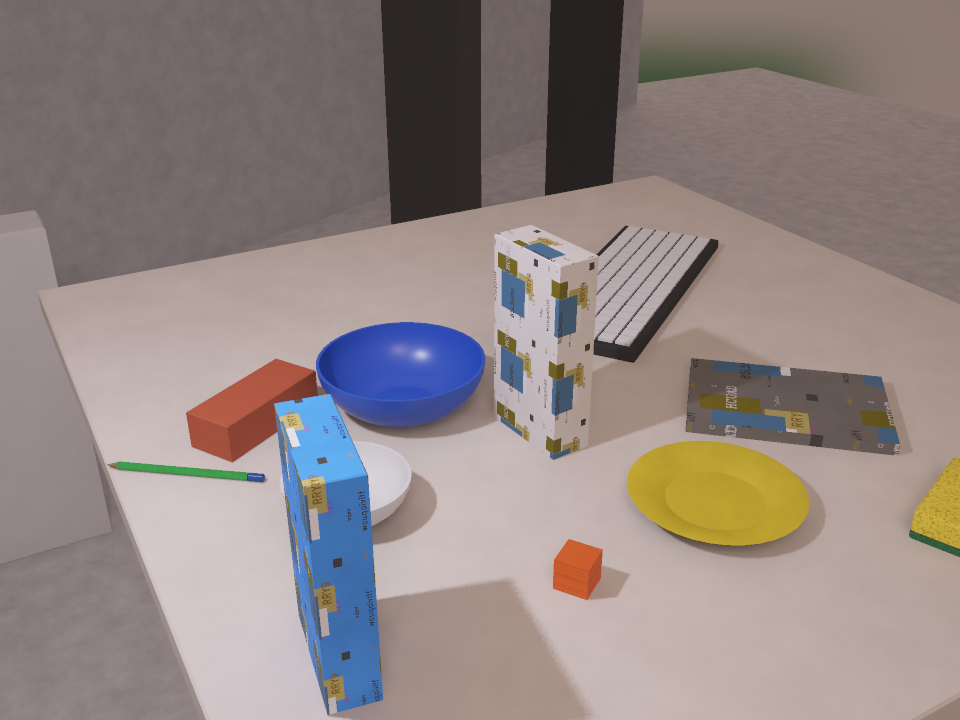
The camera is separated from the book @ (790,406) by 92.9cm.
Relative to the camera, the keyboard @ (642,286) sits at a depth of 116.7cm.
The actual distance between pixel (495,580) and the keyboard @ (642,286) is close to 53.4cm.
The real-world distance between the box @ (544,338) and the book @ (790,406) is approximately 26.5cm.
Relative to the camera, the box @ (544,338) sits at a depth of 83.0cm.
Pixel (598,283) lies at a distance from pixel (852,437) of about 38.4cm.
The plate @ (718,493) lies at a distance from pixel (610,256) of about 49.2cm.
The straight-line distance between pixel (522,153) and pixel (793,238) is 355.4cm.
